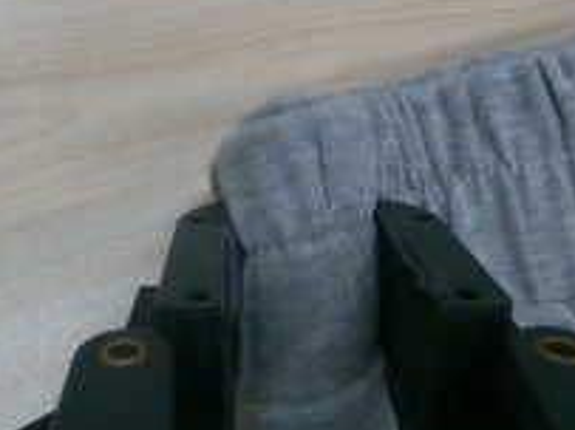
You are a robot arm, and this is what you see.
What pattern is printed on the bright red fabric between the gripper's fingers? The fabric between the gripper's fingers is grey rather than bright red, and no printed pattern is visible on it.
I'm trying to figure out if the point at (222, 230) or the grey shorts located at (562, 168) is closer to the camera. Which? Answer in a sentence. Between the point at (222, 230) and the grey shorts located at (562, 168), the lens is nearest to the point at (222, 230).
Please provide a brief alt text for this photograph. A dark two-fingered gripper is positioned around the edge of a gathered cloth garment on a pale wood-grain surface.
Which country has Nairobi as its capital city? Kenya
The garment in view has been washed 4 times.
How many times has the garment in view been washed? 4 times
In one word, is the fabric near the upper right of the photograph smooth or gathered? Gathered
